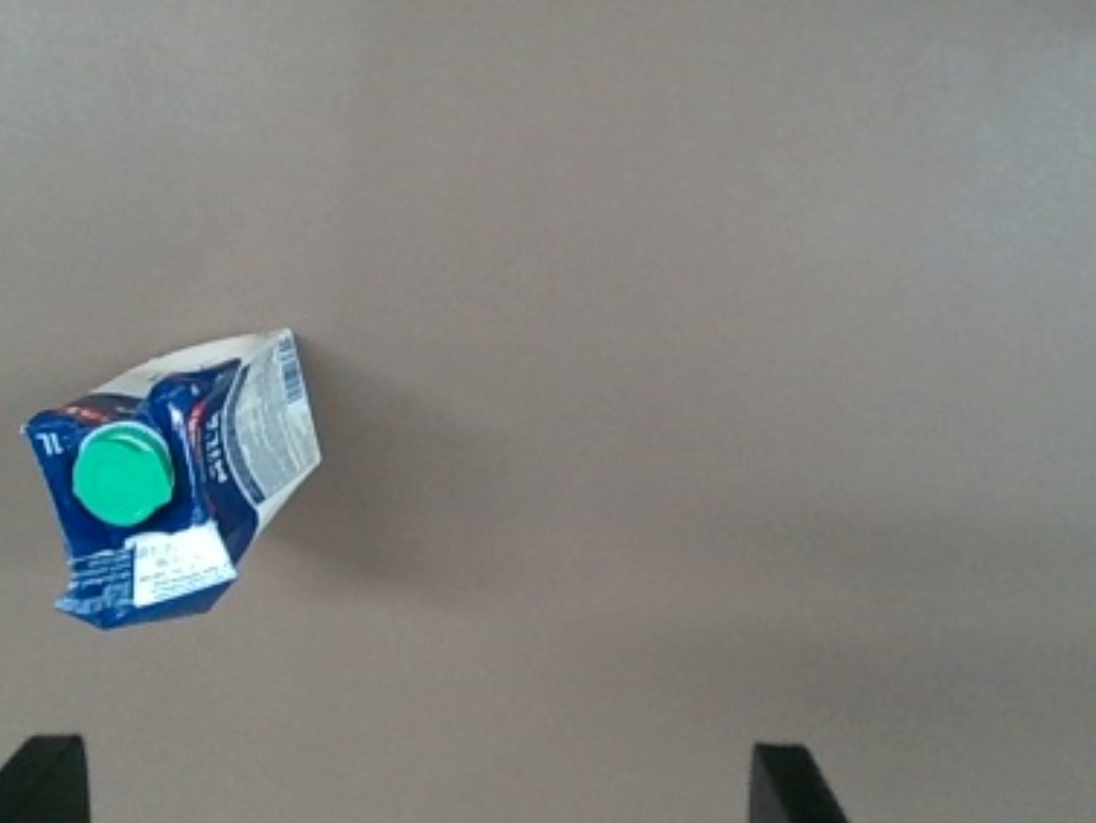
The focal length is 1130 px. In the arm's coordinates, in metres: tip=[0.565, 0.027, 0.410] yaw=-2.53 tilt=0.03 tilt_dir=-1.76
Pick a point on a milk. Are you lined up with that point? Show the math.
Milk: pixel (170, 478)
Going straight down, the gripper lands at: (456, 405)
Offset right in the picture ≈ -0.095 m
Offset up in the picture ≈ 0.003 m
Picture right, in the arm's axes = (cos(yaw), sin(yaw)) = (cos(-2.53), sin(-2.53)) = (-0.819, -0.574)
Picture up, in the arm's axes = (-sin(yaw), cos(yaw)) = (0.574, -0.819)
Move = offset right * picture right + offset up * picture up = -0.095 * (-0.819, -0.574) + 0.003 * (0.574, -0.819) = (0.080, 0.052) m
Goal = tip + move = (0.565, 0.027) + (0.080, 0.052) = (0.645, 0.079) m
Distance to move = sqrt(0.080^2 + 0.052^2) = 0.095 m
Lined up (within 0.02 m)? 0.095 >= 0.02, so no
